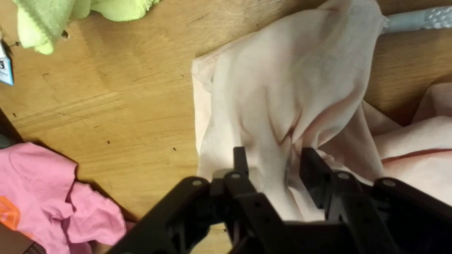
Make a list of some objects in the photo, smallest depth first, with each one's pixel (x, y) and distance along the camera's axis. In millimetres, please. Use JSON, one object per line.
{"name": "yellow-green towel", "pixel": [41, 23], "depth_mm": 166}
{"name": "blue and white packet", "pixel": [6, 73], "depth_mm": 316}

